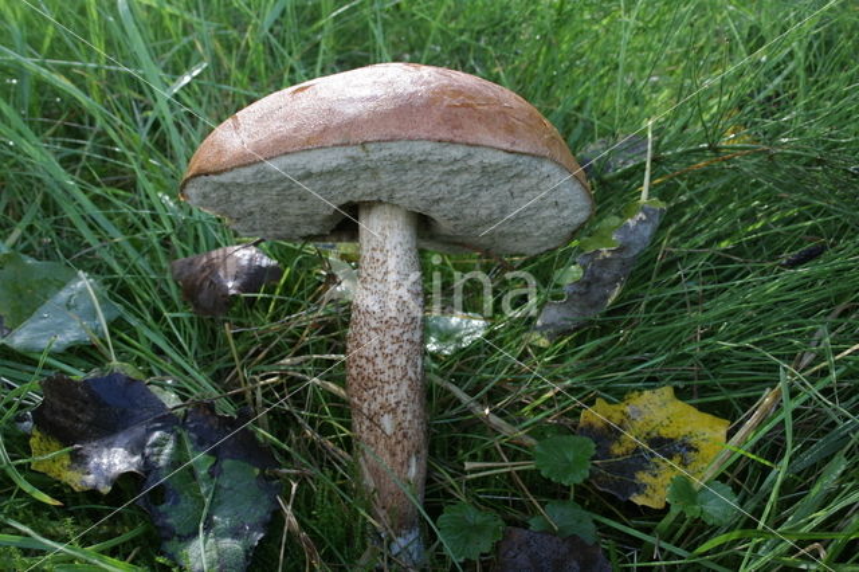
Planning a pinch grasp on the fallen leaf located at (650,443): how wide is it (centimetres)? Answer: 5.0cm
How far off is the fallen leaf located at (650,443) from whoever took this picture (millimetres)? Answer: 339mm
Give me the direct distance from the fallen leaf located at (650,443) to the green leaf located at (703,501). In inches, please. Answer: 1.4in
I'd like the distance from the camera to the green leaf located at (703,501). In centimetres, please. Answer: 30.8cm
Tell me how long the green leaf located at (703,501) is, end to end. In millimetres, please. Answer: 24mm
